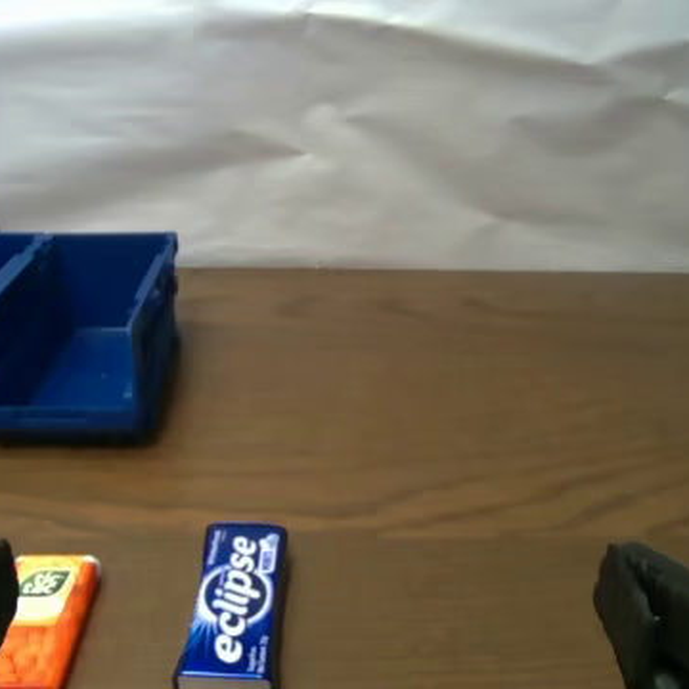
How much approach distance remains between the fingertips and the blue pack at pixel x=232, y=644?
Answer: 8.4 centimeters
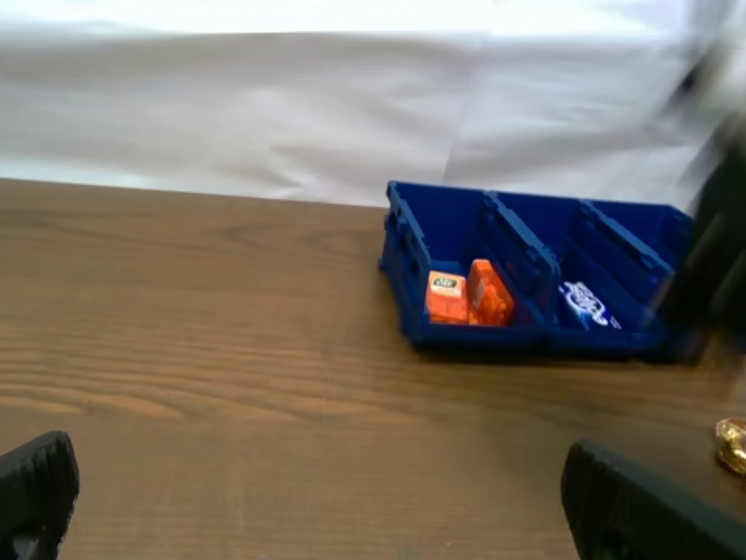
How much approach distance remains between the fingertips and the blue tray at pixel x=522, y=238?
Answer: 31.2 centimeters
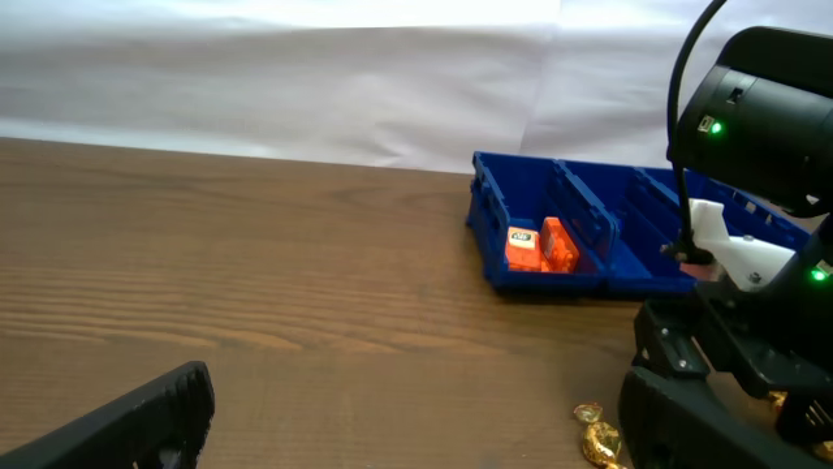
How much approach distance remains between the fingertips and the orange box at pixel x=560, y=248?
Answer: 28.4 centimeters
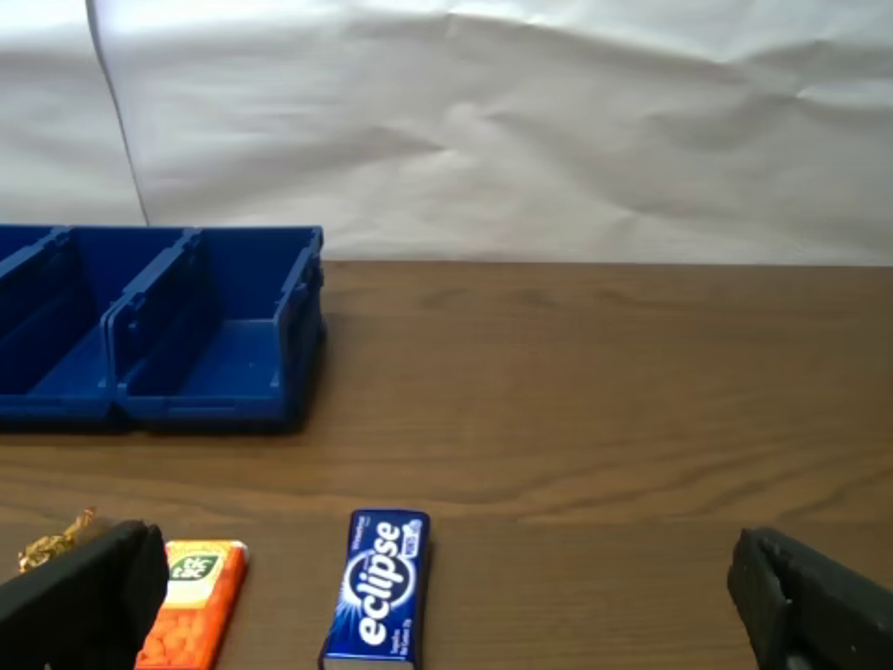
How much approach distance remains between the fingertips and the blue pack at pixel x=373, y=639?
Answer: 7.9 centimeters
